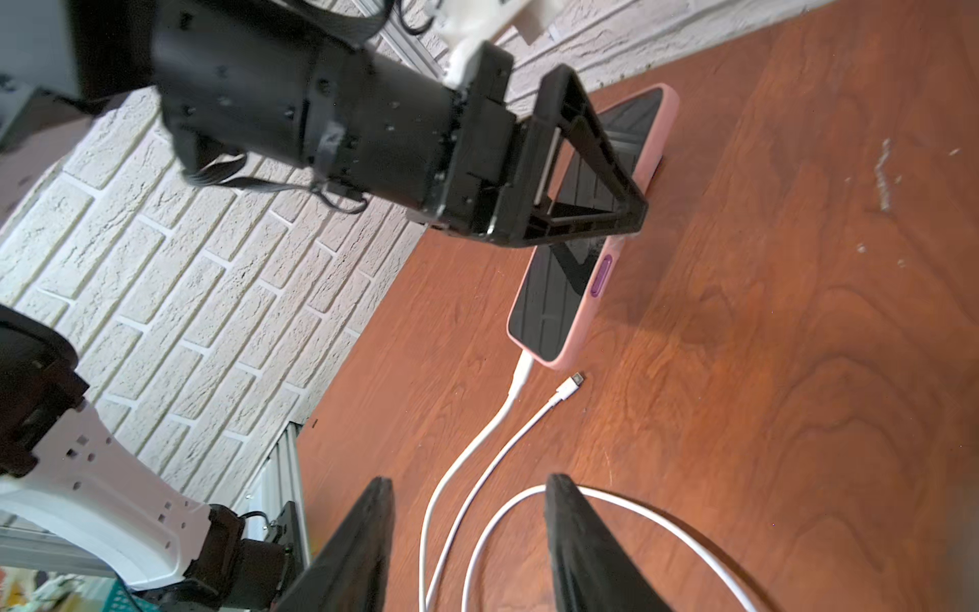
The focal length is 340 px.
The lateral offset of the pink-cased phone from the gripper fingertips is ninety-one millimetres to the right.
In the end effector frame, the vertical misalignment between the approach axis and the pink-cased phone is seventy-one millimetres up.
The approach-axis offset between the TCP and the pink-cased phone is one hundred thirty millimetres.
